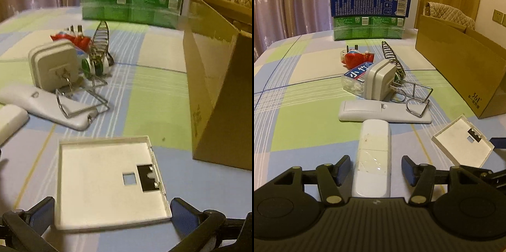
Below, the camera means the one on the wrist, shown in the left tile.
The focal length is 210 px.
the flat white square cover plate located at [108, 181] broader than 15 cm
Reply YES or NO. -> NO
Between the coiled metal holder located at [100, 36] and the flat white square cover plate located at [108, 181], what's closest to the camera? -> the flat white square cover plate
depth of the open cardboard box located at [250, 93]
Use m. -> ~0.12 m
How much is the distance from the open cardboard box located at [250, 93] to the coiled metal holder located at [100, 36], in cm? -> ~25 cm
